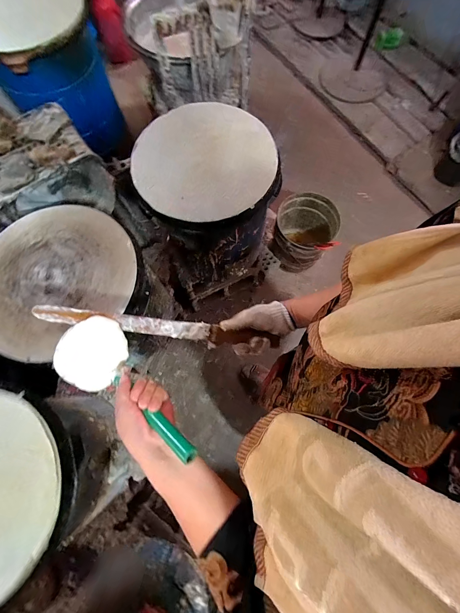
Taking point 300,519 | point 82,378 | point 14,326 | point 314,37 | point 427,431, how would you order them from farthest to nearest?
1. point 314,37
2. point 14,326
3. point 82,378
4. point 300,519
5. point 427,431

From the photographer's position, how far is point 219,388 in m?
1.334

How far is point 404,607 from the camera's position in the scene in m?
0.130

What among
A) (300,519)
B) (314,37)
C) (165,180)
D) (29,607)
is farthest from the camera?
(314,37)

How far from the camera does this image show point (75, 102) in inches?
37.50

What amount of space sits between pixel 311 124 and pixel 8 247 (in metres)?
1.499

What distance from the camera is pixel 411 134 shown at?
1.439 metres

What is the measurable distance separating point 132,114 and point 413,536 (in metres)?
2.112

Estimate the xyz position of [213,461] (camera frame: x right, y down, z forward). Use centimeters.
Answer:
(-7.2, 68.9, 124.3)

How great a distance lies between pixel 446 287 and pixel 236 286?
127.3cm

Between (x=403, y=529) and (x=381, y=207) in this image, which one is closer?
(x=403, y=529)

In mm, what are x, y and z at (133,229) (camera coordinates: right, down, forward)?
(-417, -332, 1198)

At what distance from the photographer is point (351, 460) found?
0.178 metres

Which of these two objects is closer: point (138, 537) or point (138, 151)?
point (138, 151)

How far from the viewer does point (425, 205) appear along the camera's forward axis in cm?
141.0

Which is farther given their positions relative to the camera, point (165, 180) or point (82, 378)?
point (165, 180)

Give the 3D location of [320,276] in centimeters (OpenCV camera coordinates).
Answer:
(45.9, -15.3, 141.8)

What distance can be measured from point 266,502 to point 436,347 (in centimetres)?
17.5

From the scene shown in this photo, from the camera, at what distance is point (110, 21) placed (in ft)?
4.626

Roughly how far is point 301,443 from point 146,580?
0.756 m

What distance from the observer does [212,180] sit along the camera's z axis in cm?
70.7

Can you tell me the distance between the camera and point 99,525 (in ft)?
2.763

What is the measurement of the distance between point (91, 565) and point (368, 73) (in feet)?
7.505
